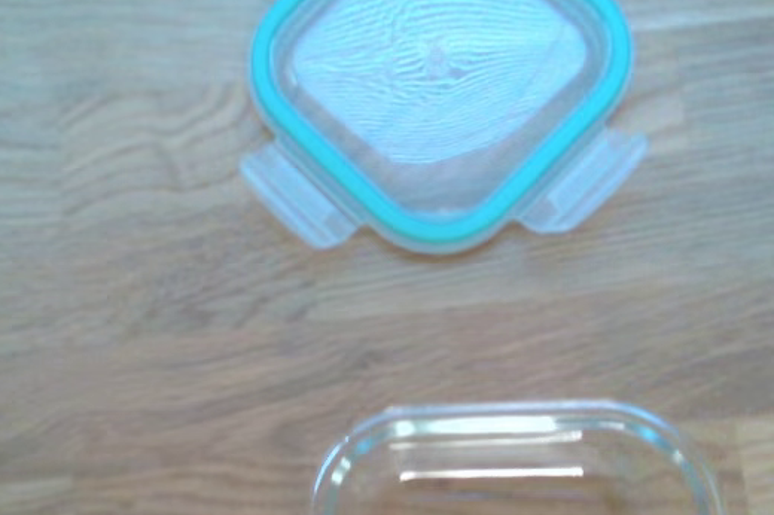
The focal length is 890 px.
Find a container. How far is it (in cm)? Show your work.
Location: (435, 107)
Edges: (262, 115), (609, 115)
Size in the image = 609 − 262 = 347 px
True size ≈ 13.6 cm
Depth = focal length × true size / size in the image = 890 × 13.6 / 347 = 34.9 cm
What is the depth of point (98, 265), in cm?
36.1
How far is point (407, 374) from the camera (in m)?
0.34
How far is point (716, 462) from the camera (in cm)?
33.0
